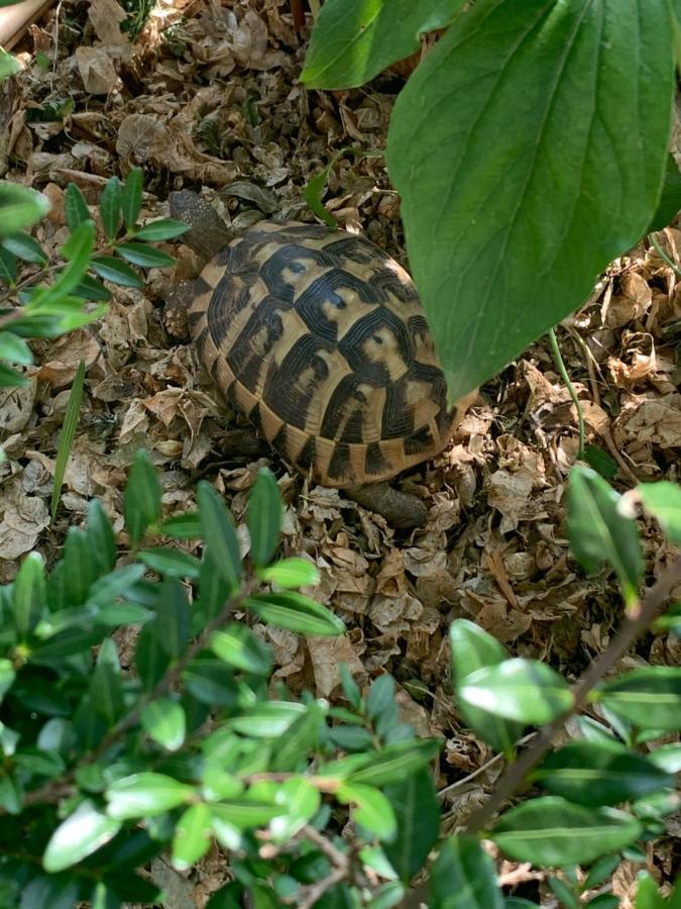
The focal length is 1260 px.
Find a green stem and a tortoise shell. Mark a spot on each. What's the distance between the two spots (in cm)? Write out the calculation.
Green stem: pixel (570, 390), depth ≈ 60.1 cm
Tortoise shell: pixel (322, 350), depth ≈ 64.4 cm
Gap in the image plane ≈ 12.1 cm
Depth gap = 64.4 - 60.1 = 4.3 cm
Straight-line distance = √(gap in the image plane² + depth gap²) = √(12.1² + 4.3²) = 12.8 cm
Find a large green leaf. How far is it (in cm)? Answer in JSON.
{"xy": [562, 832], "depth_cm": 33.0}
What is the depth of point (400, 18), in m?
0.45
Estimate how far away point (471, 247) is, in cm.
42.5
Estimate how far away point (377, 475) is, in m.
0.64
